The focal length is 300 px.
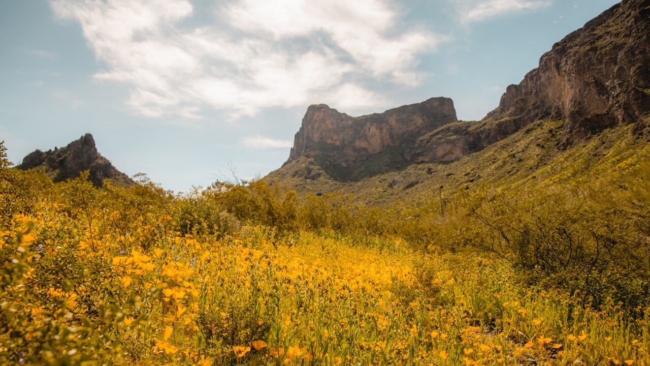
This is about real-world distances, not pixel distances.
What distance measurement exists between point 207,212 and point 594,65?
105025 millimetres

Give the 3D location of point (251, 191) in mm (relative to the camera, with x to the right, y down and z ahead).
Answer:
(-3260, 370, 13195)

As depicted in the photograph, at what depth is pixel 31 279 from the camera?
126 cm

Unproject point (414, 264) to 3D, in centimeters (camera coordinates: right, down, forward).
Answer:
(208, 190, 698)

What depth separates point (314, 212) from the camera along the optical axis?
15172 millimetres

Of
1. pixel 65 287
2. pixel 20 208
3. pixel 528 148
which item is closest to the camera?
pixel 65 287

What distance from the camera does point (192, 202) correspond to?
9.46 meters

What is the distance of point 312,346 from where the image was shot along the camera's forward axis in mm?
2662

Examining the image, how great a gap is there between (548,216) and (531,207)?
1.27 meters

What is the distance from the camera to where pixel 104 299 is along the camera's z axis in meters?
1.70

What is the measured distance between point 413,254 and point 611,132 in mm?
80070

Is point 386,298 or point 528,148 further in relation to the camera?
point 528,148

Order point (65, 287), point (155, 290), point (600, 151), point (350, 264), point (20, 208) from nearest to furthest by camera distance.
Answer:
point (65, 287)
point (155, 290)
point (20, 208)
point (350, 264)
point (600, 151)

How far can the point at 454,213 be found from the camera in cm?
1686

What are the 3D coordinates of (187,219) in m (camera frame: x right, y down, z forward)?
(-3.71, 0.99, 8.04)

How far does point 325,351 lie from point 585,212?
6117 mm

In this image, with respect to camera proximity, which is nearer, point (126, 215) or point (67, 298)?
point (67, 298)

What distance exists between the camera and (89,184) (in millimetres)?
5273

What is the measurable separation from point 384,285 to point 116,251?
4.11m

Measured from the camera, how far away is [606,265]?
539 cm

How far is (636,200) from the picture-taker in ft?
24.8

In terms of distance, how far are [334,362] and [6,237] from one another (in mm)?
2420

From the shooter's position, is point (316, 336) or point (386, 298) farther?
point (386, 298)
